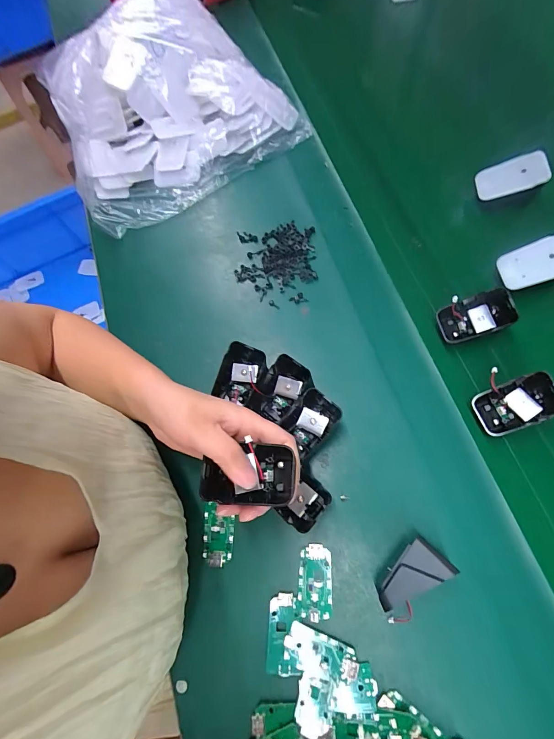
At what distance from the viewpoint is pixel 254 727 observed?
0.861ft

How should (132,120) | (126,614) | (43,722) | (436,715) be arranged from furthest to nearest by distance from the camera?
(132,120)
(436,715)
(126,614)
(43,722)

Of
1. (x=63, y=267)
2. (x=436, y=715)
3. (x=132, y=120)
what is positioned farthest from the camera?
(x=63, y=267)

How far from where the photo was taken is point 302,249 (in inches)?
17.41

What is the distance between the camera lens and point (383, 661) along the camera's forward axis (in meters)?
0.272

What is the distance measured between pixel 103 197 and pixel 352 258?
362mm

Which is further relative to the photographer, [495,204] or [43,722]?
[495,204]

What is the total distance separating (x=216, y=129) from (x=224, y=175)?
5.3 centimetres

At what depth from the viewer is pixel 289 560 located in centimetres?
31.0

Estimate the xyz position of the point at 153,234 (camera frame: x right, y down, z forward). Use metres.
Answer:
(-0.165, -0.178, 0.483)

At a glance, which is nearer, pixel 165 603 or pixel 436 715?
pixel 165 603

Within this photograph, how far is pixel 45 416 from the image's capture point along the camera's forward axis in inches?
8.40

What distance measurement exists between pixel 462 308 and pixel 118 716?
1.470 ft

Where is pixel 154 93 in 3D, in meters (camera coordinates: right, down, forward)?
(-0.166, -0.372, 0.511)

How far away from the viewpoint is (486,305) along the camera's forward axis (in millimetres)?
365

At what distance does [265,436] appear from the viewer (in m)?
0.258

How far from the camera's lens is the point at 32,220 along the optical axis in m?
0.882

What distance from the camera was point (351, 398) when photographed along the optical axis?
374mm

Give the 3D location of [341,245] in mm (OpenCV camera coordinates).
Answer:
(81, -151, 441)

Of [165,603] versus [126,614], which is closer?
[126,614]

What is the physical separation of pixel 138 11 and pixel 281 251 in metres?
0.399

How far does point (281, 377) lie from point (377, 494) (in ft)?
0.506
